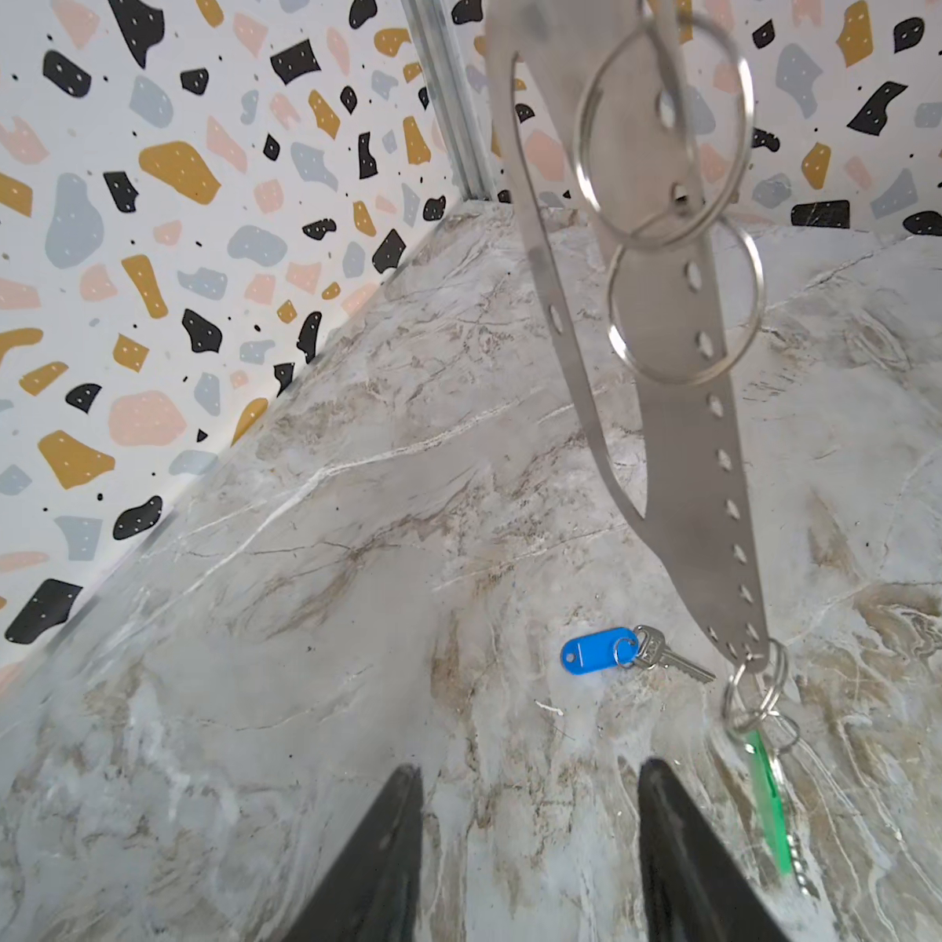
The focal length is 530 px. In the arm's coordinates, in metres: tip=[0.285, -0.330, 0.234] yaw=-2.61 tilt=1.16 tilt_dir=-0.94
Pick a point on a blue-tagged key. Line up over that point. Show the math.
Blue-tagged key: pixel (607, 649)
Spot straight below the gripper: (618, 898)
Offset right in the image ≈ 0.008 m (measured in the arm's xy plane; from this camera angle, the point appears left of the landing spot)
Offset up in the image ≈ 0.118 m
Image right, in the arm's axes = (cos(yaw), sin(yaw)) = (cos(-2.61), sin(-2.61)) = (-0.862, -0.507)
Image up, in the arm's axes = (-sin(yaw), cos(yaw)) = (0.507, -0.862)
Move = offset right × image right + offset up × image up = 0.008 × (-0.862, -0.507) + 0.118 × (0.507, -0.862) = (0.053, -0.106) m
New position = tip + move = (0.285, -0.330) + (0.053, -0.106) = (0.338, -0.436) m
Distance to move = √(0.053² + (-0.106)²) = 0.119 m
Lined up before moving (within 0.02 m)? 0.119 ≥ 0.02, so no
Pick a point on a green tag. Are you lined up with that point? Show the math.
Green tag: pixel (764, 776)
Spot straight below the gripper: (618, 898)
Offset right in the image ≈ 0.082 m
Offset up in the image ≈ 0.046 m
Image right, in the arm's axes = (cos(yaw), sin(yaw)) = (cos(-2.61), sin(-2.61)) = (-0.862, -0.507)
Image up, in the arm's axes = (-sin(yaw), cos(yaw)) = (0.507, -0.862)
Move = offset right × image right + offset up × image up = 0.082 × (-0.862, -0.507) + 0.046 × (0.507, -0.862) = (-0.047, -0.081) m
New position = tip + move = (0.285, -0.330) + (-0.047, -0.081) = (0.238, -0.411) m
Distance to move = √((-0.047)² + (-0.081)²) = 0.094 m
Lined up (within 0.02 m)? 0.094 ≥ 0.02, so no
